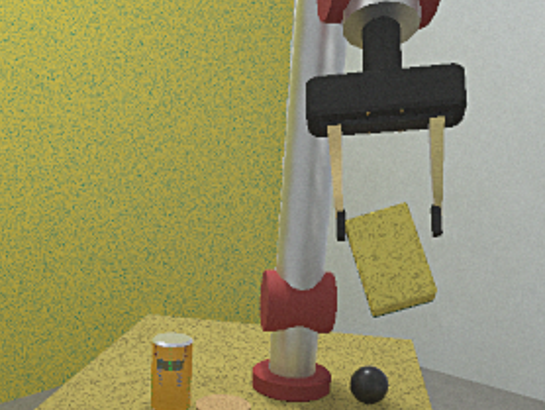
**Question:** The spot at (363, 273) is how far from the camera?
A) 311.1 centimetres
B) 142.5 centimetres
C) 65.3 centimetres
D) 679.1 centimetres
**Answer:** C

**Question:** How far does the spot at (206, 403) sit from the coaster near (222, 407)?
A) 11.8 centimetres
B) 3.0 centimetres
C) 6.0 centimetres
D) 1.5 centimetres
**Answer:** B

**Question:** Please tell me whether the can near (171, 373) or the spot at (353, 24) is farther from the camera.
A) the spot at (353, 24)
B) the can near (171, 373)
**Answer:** B

